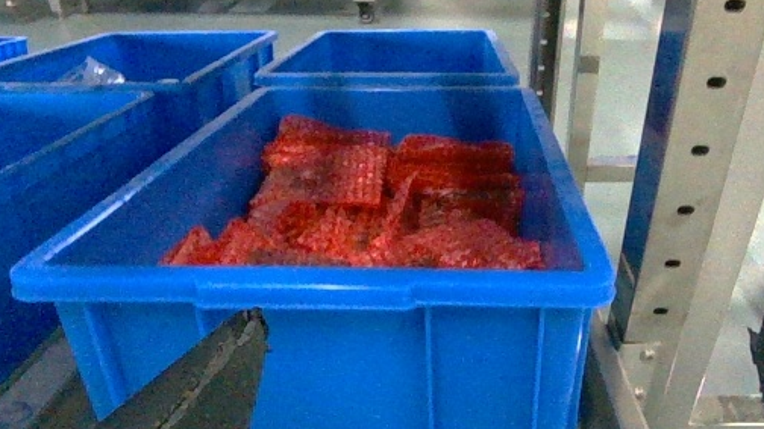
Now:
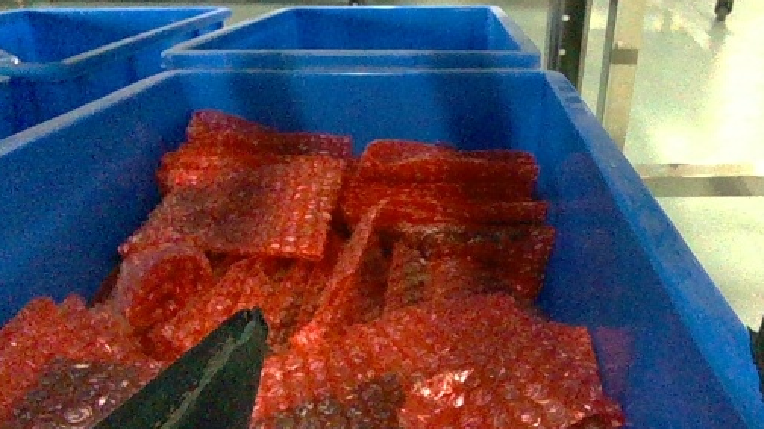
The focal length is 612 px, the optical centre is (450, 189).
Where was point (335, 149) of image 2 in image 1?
[378, 140]
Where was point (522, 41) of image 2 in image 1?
[506, 65]
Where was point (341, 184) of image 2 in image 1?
[386, 163]
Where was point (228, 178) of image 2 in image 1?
[310, 159]
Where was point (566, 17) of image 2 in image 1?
[543, 41]
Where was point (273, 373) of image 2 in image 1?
[364, 256]
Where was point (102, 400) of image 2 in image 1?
[284, 263]
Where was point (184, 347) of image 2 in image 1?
[313, 247]
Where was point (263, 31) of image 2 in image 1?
[309, 52]
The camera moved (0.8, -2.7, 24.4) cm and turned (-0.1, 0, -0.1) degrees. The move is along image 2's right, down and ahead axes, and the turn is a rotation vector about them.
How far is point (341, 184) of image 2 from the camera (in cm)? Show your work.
In image 1: (386, 163)
Lens distortion: small
Without the rotation = (386, 163) rotated by (0.1, 0, 0.1) degrees = (386, 162)
Shift in x = 386 − 341 = 45 px
Pixels from centre = 386 − 450 = -64 px
Depth = (focal length × move right − pixels from centre × move ahead) ÷ shift = (612 × 0.8 − (-64) × 24.4) ÷ 45 = (489.6 − (-1561.6)) ÷ 45 = 2051.2 ÷ 45 = 45.6 cm
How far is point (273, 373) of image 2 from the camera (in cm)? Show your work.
In image 1: (364, 256)
Lens distortion: small
Without the rotation = (364, 256) rotated by (0.1, 0, 0.1) degrees = (364, 255)
Shift in y = 255 − 373 = -118 px
Pixels from centre = 255 − 189 = 66 px
Depth = (focal length × move down − pixels from centre × move ahead) ÷ shift = (612 × (-2.7) − 66 × 24.4) ÷ (-118) = (-1652.4 − 1610.4) ÷ (-118) = -3262.8 ÷ (-118) = 27.7 cm
